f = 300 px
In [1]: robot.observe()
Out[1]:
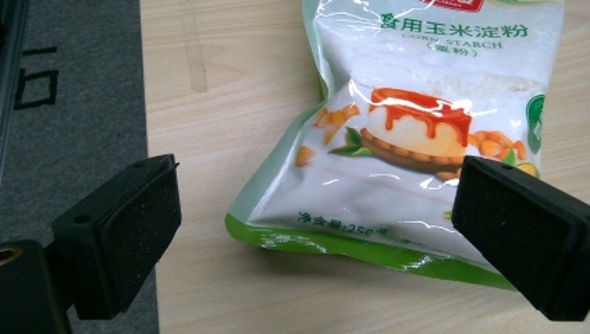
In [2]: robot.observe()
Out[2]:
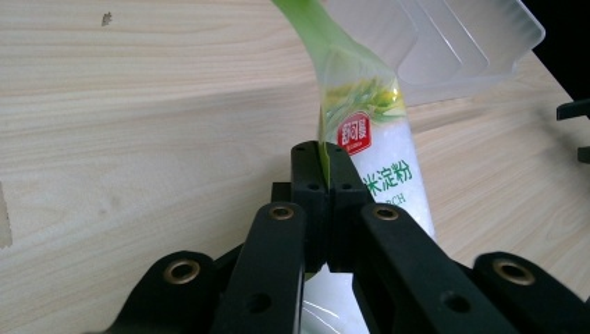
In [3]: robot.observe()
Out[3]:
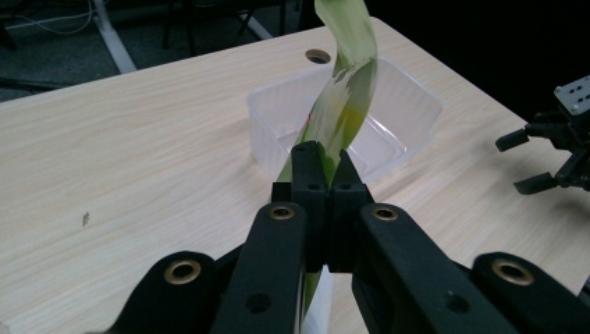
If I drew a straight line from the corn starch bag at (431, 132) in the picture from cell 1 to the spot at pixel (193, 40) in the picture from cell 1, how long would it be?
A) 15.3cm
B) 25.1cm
A
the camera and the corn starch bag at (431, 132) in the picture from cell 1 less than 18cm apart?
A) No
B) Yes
B
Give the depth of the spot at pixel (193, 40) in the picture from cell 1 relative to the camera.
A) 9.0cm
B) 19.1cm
B
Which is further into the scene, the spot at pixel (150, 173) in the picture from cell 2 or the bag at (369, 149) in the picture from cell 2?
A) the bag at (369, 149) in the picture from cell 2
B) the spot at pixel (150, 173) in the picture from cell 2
B
